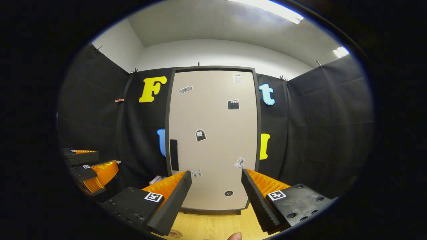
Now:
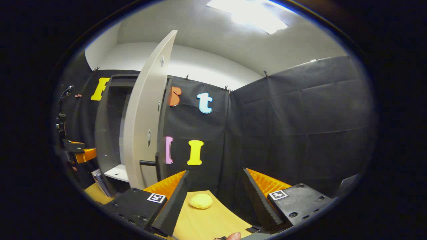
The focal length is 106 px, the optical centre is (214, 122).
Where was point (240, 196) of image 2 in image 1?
hidden
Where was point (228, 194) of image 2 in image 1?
hidden
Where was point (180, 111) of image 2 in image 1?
hidden
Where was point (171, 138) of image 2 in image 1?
hidden
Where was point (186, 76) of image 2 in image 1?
hidden
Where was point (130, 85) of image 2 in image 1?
hidden
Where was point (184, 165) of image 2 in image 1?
hidden
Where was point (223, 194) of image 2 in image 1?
hidden
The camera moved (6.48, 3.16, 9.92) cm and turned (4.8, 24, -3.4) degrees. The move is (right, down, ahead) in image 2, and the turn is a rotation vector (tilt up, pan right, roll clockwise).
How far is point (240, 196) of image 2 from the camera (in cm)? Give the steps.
In image 1: hidden, so can't triangulate
Depth by eye ≈ 80.0 cm
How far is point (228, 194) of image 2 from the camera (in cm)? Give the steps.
In image 1: hidden, so can't triangulate
Depth by eye ≈ 95.8 cm
